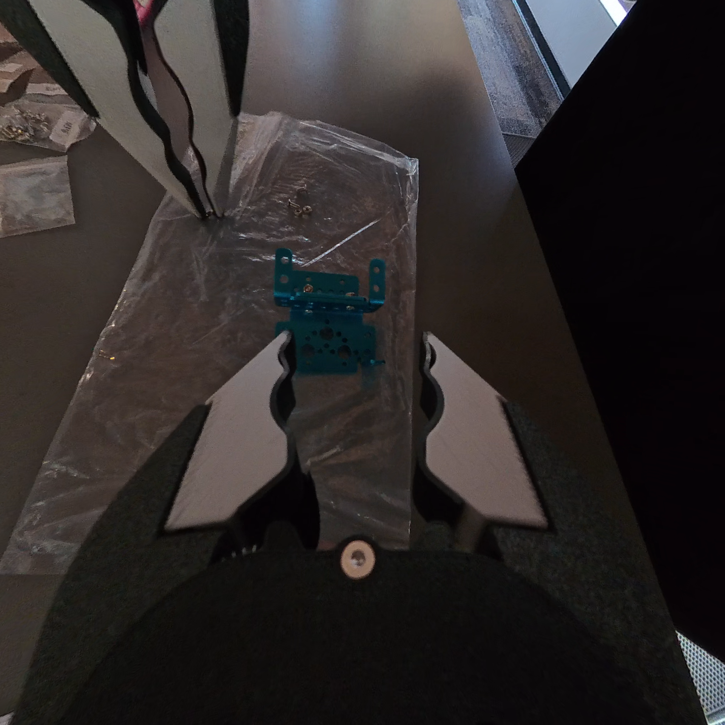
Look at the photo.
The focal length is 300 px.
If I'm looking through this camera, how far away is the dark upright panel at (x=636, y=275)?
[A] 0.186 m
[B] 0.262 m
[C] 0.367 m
A
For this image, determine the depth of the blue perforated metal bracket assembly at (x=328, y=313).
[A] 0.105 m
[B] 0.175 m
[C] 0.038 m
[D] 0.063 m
B
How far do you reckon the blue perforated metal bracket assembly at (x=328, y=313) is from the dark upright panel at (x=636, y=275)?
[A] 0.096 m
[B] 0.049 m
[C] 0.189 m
C
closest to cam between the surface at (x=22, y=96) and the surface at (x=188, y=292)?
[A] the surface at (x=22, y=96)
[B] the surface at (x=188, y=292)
B
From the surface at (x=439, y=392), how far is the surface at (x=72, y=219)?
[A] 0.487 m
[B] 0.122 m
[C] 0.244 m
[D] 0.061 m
C
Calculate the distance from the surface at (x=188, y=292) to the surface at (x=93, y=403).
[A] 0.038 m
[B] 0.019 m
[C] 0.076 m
C
